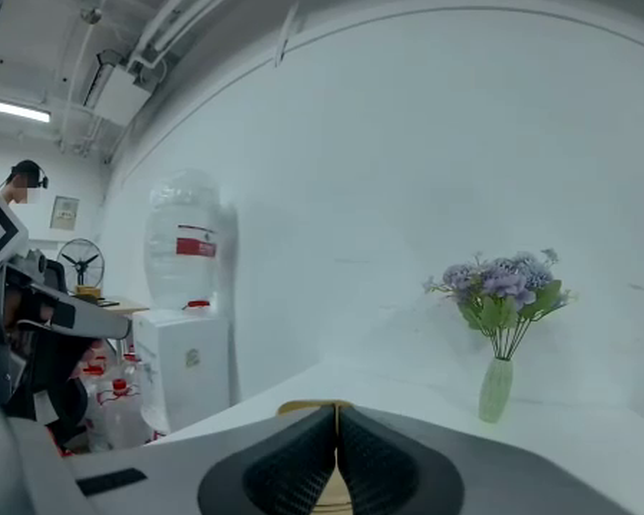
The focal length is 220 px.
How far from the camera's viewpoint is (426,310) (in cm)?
48.4

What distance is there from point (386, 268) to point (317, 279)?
0.21m

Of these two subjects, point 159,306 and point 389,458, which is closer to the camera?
point 389,458

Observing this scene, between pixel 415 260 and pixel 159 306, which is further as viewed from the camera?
pixel 159 306

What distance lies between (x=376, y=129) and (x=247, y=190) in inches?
21.38

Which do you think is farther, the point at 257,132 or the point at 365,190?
the point at 257,132

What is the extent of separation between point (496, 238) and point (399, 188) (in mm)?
282

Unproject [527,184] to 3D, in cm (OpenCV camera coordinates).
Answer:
(49.9, -20.8, 40.6)

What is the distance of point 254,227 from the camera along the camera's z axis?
82.3cm

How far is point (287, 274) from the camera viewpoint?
2.333ft

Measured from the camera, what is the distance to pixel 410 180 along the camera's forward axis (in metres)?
0.56

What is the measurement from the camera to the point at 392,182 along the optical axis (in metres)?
0.58

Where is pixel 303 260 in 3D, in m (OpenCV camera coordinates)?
(-0.059, 0.009, 0.687)

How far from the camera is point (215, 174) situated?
1.03 m

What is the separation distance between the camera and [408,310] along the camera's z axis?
50.8 centimetres

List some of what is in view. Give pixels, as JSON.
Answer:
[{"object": "yellow container", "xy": [300, 406]}]

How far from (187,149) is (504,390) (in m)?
1.86

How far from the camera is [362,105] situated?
0.67 metres
